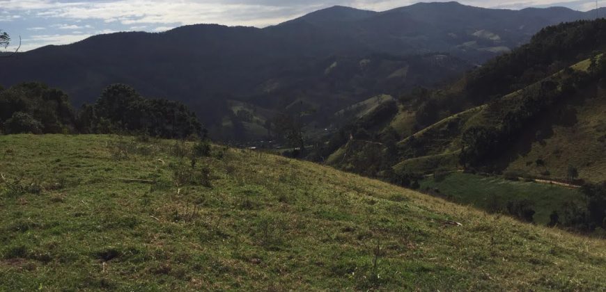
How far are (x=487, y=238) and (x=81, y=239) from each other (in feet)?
41.5

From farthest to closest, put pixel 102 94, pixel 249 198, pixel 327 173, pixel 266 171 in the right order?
pixel 102 94
pixel 327 173
pixel 266 171
pixel 249 198

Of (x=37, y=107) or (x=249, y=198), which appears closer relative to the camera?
(x=249, y=198)

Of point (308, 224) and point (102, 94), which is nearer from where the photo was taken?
point (308, 224)

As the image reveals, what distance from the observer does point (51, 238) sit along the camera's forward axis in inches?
417

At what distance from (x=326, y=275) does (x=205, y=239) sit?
3.80 m

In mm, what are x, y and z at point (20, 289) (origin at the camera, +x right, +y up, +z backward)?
(-5798, -2953, -8227)

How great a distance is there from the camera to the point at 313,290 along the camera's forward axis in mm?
9031

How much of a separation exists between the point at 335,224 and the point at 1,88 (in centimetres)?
4632

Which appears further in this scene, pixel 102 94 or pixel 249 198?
pixel 102 94

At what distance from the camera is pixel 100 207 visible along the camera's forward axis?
519 inches

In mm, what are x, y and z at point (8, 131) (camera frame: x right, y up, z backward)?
(-22187, 1126, -30141)

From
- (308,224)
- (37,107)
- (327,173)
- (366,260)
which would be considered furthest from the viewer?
(37,107)

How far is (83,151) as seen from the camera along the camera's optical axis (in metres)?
22.6

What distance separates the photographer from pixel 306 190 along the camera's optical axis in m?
19.3

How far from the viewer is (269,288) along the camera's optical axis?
8.95 meters

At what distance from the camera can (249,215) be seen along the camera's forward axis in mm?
14031

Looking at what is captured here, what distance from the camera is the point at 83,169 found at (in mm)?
18578

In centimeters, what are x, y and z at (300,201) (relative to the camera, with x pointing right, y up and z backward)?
(-10, -232, -1658)

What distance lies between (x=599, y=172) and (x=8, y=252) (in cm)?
9487

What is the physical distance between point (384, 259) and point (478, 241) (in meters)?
4.31

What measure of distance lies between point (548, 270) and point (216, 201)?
1099 cm

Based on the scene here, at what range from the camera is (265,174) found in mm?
22359
